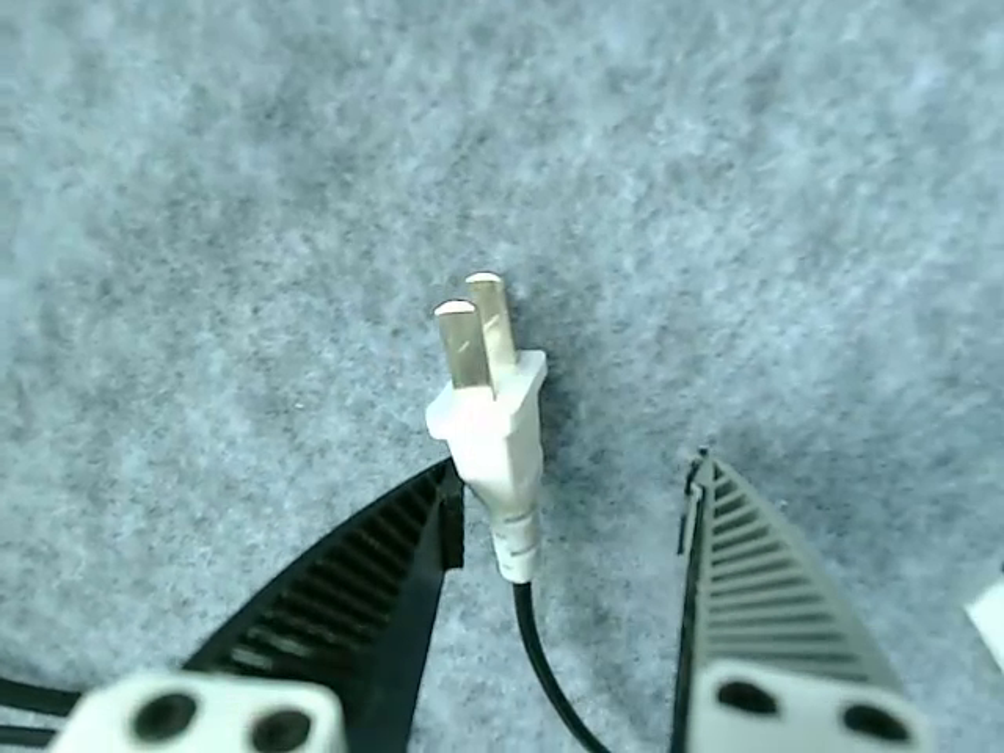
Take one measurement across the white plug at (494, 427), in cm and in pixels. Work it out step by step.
Actual span ≈ 1.8 cm
Endpoints: (428, 425), (538, 429)
Apparent span = √((538 - 428)² + (429 - 425)²) = 110 px
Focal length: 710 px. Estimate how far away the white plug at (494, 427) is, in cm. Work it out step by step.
Depth = focal length · actual span / apparent span = 710 · 1.8 / 110 = 11.6 cm
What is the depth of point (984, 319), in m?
0.12
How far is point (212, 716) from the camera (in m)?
0.07
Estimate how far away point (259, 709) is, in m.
0.07
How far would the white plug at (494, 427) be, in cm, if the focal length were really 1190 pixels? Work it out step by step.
Depth = focal length · actual span / apparent span = 1190 · 1.8 / 110 = 19.5 cm
